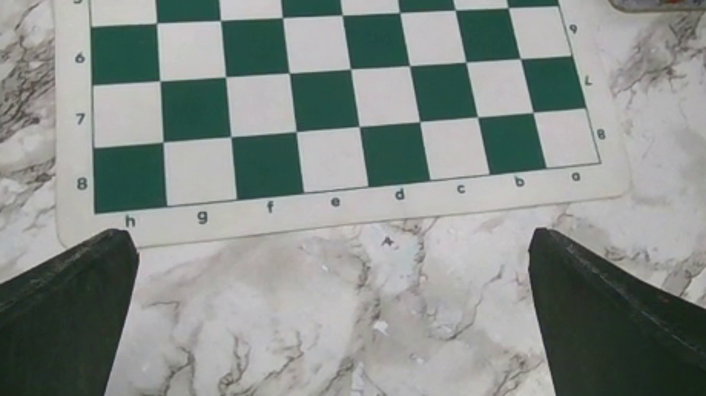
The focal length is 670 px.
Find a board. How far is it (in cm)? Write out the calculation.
Position in the image: (330, 74)
Opposite edges: (56, 15), (576, 7)
Size in the image = √((576 - 56)² + (15 - 7)²) = 520 px
True size ≈ 32.6 cm
Distance = focal length × true size / size in the image = 670 × 32.6 / 520 = 42.0 cm
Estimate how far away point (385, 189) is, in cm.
38.2
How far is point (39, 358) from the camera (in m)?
0.103
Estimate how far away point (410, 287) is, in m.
0.368
